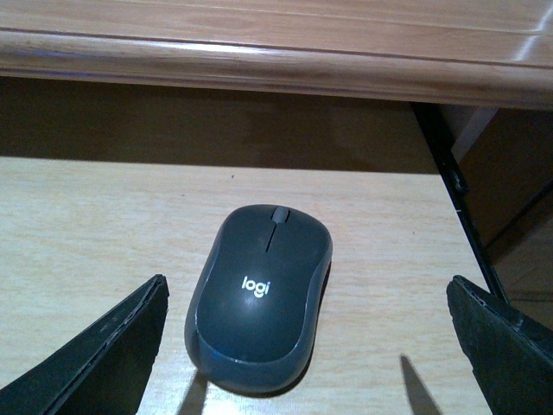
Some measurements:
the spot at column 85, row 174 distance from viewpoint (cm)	21
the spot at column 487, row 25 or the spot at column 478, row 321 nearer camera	spot at column 478, row 321
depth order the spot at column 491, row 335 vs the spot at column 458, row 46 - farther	spot at column 458, row 46
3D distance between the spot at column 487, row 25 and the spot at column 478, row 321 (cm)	24
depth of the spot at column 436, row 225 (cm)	21
